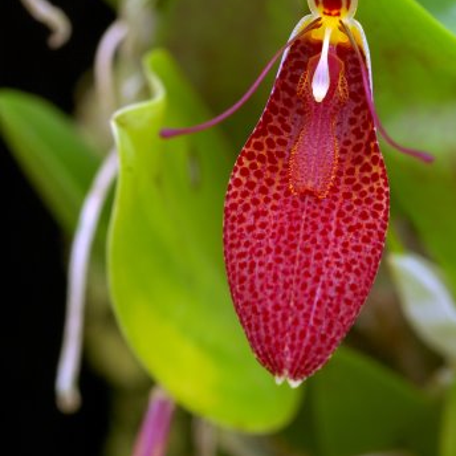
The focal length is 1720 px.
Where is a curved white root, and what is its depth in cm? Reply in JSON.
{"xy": [80, 286], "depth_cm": 10.7}
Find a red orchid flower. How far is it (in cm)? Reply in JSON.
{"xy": [308, 175], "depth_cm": 8.3}
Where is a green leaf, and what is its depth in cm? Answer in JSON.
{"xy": [418, 97], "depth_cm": 9.4}
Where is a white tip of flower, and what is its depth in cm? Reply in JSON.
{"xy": [322, 70], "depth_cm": 8.3}
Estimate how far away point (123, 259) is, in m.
0.096
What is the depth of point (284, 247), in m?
0.082
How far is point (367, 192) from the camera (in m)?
0.083
